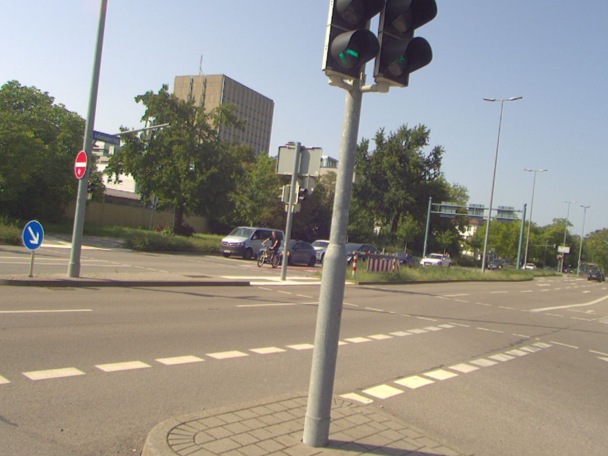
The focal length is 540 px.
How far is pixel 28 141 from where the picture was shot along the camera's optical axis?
1101 inches

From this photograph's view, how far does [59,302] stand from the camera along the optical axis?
8.98m

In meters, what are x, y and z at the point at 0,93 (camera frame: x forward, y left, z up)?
(30.27, 17.01, 7.26)

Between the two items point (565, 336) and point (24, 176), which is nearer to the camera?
point (565, 336)

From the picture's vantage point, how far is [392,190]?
249 ft

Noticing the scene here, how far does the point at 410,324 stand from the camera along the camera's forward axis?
35.8 ft

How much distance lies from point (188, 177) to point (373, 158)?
42.7 meters

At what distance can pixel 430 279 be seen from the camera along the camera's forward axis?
26.1 m

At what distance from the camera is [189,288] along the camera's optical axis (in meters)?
13.2

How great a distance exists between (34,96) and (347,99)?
104 ft

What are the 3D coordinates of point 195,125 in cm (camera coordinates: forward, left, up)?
(4676, 933, 851)

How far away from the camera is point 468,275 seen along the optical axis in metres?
31.5

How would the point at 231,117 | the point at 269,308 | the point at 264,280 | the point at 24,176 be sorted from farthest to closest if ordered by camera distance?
the point at 231,117
the point at 24,176
the point at 264,280
the point at 269,308

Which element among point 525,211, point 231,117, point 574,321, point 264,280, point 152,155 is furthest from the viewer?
point 525,211

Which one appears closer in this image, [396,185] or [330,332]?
[330,332]

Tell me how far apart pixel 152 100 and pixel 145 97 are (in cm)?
469

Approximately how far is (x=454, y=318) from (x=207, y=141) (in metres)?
33.0

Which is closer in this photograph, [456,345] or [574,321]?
[456,345]

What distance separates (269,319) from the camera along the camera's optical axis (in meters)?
9.53

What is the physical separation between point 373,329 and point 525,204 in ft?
187

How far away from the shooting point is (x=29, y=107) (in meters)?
31.3

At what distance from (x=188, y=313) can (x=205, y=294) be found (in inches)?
122

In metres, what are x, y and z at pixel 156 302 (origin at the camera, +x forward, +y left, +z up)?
(10.17, 2.78, -1.35)
